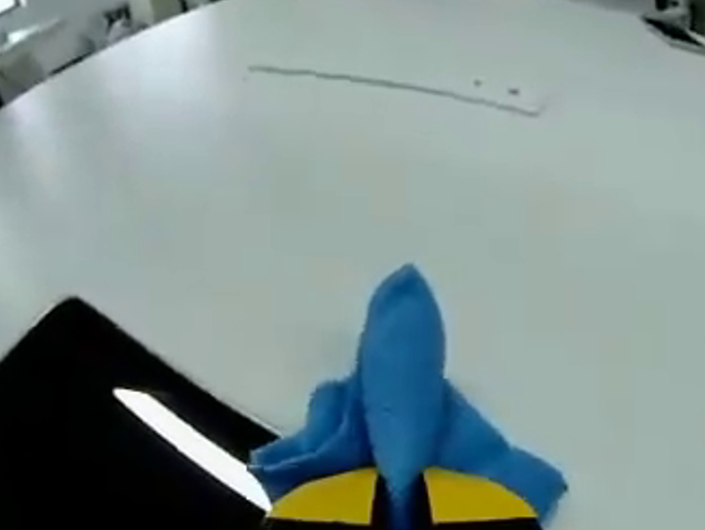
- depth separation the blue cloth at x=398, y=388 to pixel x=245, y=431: 3.1 centimetres.
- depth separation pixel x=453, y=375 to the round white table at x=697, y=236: 4.3 centimetres.
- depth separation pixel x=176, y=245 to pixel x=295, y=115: 10.5 centimetres.
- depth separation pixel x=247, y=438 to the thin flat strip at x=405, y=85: 22.4 centimetres.
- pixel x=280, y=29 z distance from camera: 56.9 centimetres.
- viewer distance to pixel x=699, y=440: 12.6 centimetres.
